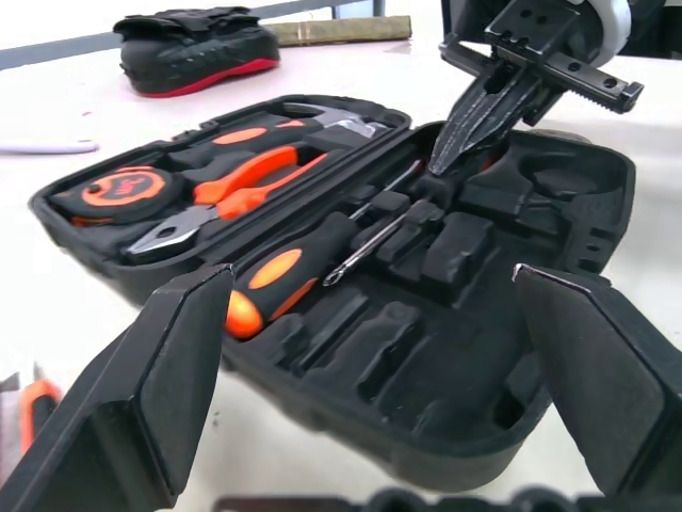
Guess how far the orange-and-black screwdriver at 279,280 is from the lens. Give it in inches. 7.0 in
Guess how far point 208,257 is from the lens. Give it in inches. 7.3 in
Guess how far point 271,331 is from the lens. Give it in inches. 6.2 in
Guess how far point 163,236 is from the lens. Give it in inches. 8.2 in
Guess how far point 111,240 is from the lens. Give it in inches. 8.1 in
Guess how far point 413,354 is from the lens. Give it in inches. 6.4 in
